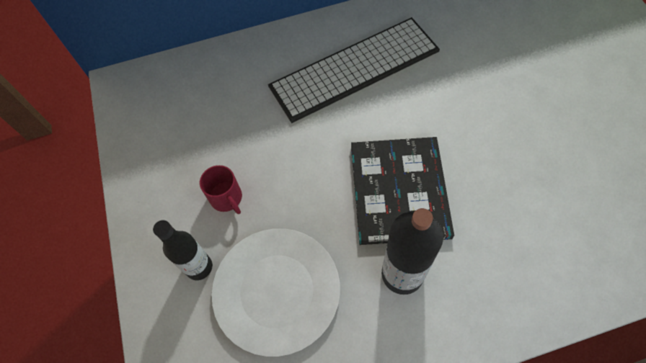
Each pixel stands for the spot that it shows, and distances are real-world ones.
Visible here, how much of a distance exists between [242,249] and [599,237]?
75.6cm

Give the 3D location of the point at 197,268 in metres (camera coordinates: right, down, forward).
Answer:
(-0.250, 0.173, 0.976)

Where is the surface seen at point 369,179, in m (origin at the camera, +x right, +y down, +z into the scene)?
(0.104, -0.004, 1.089)

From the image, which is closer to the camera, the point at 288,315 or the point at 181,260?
the point at 181,260

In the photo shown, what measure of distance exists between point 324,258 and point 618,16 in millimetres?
1020

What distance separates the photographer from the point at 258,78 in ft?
4.142

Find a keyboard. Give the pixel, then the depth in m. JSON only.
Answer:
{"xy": [352, 69], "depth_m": 1.240}

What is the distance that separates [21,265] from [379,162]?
173.8cm

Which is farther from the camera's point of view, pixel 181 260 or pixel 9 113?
pixel 9 113

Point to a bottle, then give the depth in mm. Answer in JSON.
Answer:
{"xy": [183, 251], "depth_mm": 899}

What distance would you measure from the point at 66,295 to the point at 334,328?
4.865ft

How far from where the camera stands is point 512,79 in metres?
1.223

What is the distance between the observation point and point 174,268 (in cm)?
104.7

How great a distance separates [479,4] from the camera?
1.340m

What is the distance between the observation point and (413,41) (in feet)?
4.183

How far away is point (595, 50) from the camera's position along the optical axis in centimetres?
125.2

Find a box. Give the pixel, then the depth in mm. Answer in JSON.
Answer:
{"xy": [398, 185], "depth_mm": 1079}

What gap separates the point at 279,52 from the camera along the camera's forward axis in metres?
1.299

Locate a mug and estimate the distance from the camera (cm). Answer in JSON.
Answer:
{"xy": [219, 185], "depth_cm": 112.6}

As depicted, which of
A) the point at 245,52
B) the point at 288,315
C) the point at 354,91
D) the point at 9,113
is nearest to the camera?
the point at 288,315

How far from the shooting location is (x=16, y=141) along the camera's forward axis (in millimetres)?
2340
